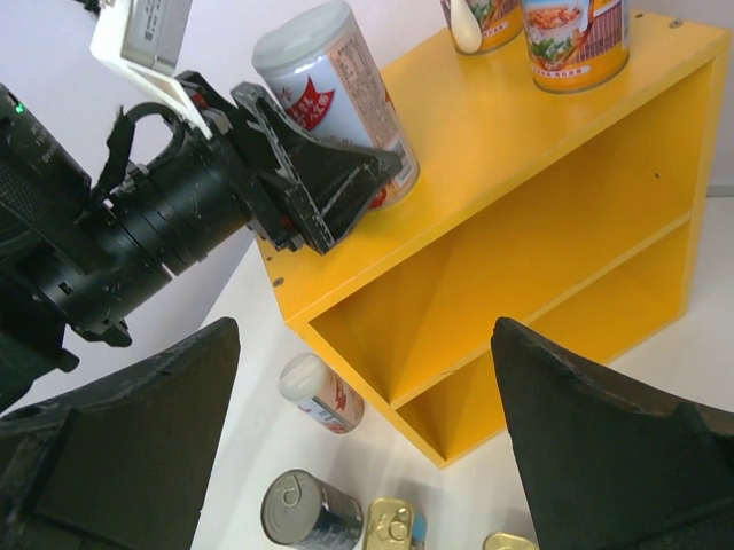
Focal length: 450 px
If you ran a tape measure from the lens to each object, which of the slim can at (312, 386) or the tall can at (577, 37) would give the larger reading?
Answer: the slim can
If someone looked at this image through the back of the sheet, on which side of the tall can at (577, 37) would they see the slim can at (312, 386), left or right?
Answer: right
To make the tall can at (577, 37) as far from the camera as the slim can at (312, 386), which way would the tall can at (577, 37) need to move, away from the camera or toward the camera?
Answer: away from the camera
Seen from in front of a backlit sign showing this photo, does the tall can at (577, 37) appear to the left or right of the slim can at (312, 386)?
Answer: right
